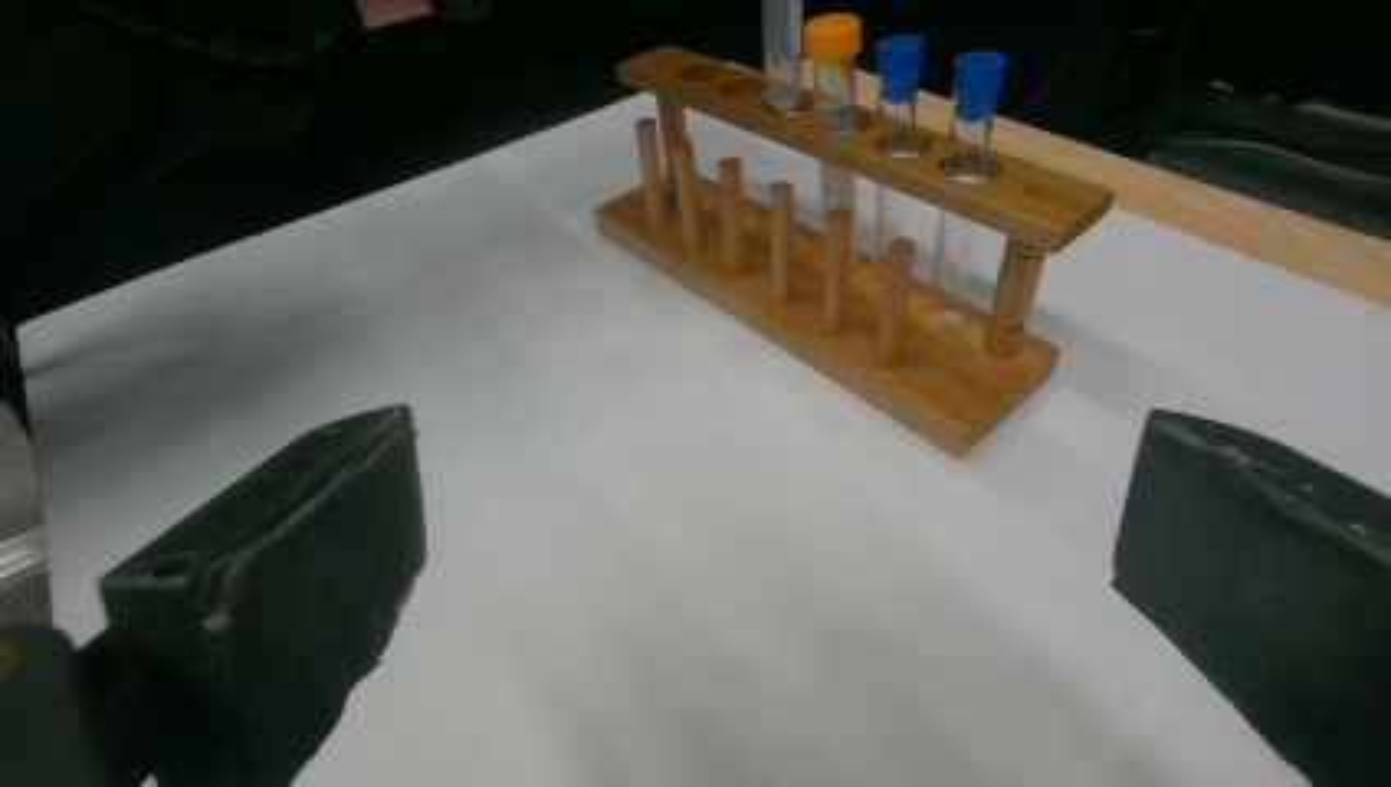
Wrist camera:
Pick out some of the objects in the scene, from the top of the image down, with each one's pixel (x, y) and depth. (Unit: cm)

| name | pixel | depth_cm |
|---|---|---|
| clear test tube | [831, 40] | 26.4 |
| clear test tube | [900, 60] | 25.6 |
| test tube with blue cap | [900, 60] | 25.6 |
| clear test tube | [979, 77] | 24.0 |
| test tube with blue cap | [979, 77] | 24.0 |
| wooden test tube rack | [857, 322] | 31.2 |

